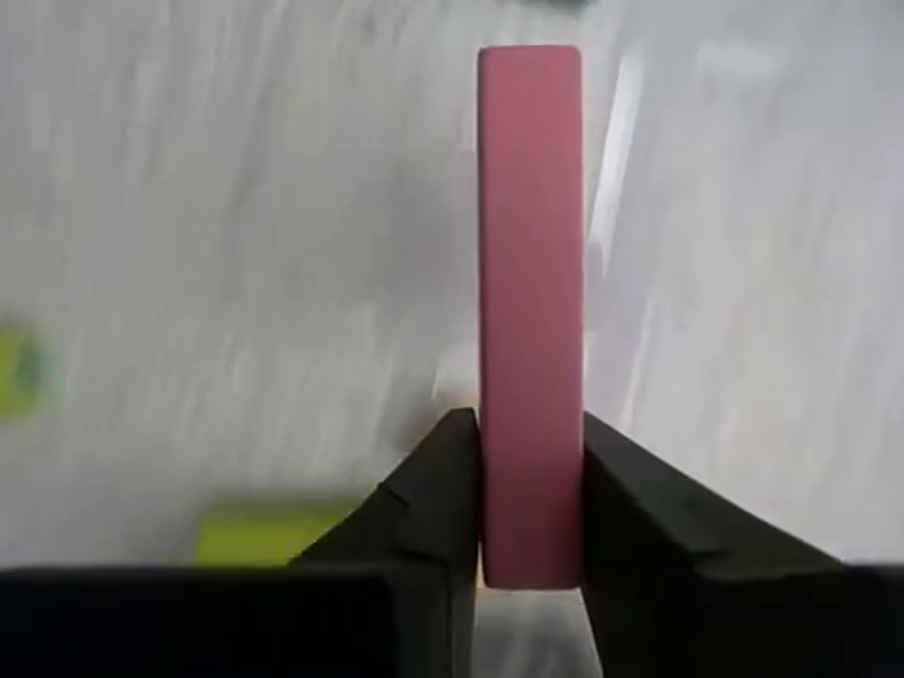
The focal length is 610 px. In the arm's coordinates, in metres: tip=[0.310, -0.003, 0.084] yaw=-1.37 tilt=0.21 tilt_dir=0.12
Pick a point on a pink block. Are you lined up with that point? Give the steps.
Pink block: pixel (530, 311)
Spot straight below the gripper: (512, 444)
Offset right in the image ≈ -0.001 m
Offset up in the image ≈ 0.026 m
Image right, in the arm's axes = (cos(yaw), sin(yaw)) = (cos(-1.37), sin(-1.37)) = (0.199, -0.980)
Image up, in the arm's axes = (-sin(yaw), cos(yaw)) = (0.980, 0.199)
Move = offset right × image right + offset up × image up = -0.001 × (0.199, -0.980) + 0.026 × (0.980, 0.199) = (0.025, 0.006) m
Goal = tip + move = (0.310, -0.003) + (0.025, 0.006) = (0.335, 0.003) m
Distance to move = √(0.025² + 0.006²) = 0.026 m
Lined up (within 0.02 m)? 0.026 ≥ 0.02, so no
